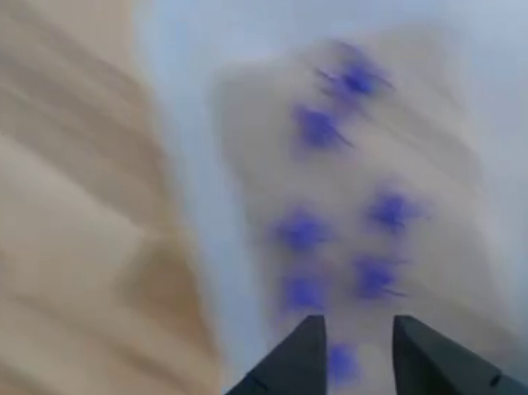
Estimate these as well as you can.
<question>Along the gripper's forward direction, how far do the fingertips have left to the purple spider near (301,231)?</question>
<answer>10.9 centimeters</answer>
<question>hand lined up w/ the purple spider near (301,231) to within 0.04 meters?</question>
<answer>yep</answer>
